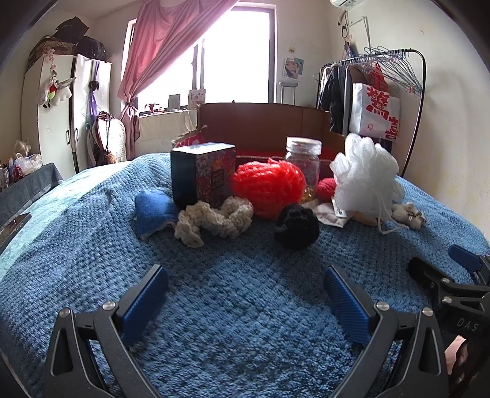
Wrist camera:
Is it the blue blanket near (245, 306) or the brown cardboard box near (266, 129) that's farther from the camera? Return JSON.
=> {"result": "brown cardboard box"}
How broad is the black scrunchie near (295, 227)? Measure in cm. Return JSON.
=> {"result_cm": 3.6}
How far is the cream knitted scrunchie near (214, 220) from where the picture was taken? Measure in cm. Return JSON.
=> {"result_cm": 14.4}
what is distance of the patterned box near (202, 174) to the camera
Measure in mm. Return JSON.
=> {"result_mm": 177}
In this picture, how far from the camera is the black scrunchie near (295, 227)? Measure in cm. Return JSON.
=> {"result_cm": 12.9}
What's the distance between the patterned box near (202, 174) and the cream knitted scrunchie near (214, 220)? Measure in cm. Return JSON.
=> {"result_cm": 5.7}
